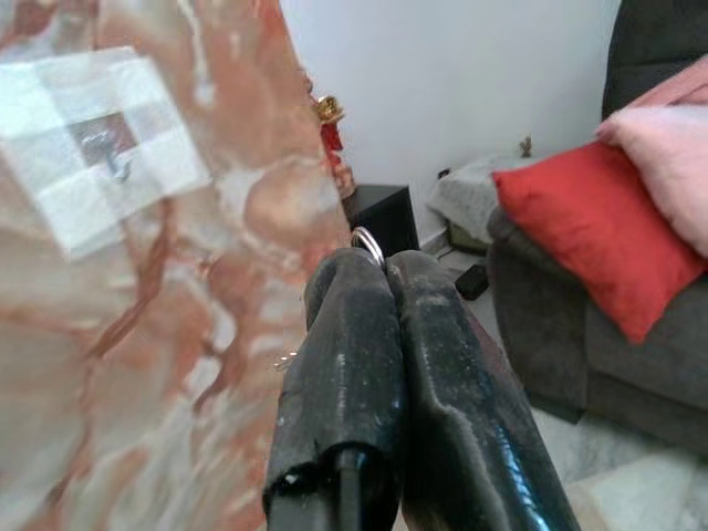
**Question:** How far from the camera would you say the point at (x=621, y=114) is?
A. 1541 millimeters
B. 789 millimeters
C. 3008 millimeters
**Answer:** B. 789 millimeters

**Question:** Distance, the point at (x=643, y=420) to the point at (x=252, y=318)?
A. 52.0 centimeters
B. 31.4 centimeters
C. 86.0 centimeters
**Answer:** C. 86.0 centimeters

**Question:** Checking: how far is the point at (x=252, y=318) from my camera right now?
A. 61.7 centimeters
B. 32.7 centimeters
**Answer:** B. 32.7 centimeters

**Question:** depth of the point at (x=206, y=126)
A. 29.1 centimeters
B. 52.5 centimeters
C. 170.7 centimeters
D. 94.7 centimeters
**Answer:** A. 29.1 centimeters

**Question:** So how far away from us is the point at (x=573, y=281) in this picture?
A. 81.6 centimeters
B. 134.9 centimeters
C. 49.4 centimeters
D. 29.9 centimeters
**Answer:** A. 81.6 centimeters

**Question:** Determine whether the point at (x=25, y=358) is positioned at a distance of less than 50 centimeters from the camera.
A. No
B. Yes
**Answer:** B. Yes

